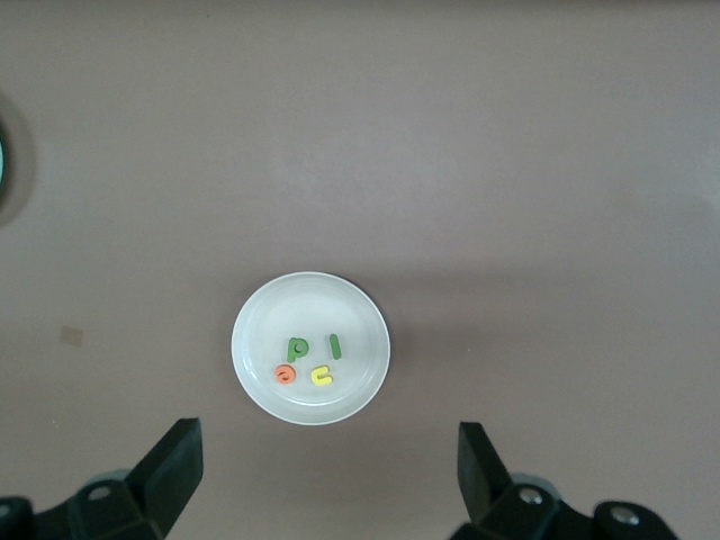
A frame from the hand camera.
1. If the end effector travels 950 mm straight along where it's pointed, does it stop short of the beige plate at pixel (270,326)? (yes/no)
no
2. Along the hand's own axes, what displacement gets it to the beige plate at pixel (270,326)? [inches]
left 4.1 / down 2.3 / forward 15.6
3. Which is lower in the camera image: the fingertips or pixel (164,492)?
pixel (164,492)
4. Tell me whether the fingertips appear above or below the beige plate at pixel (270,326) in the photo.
below
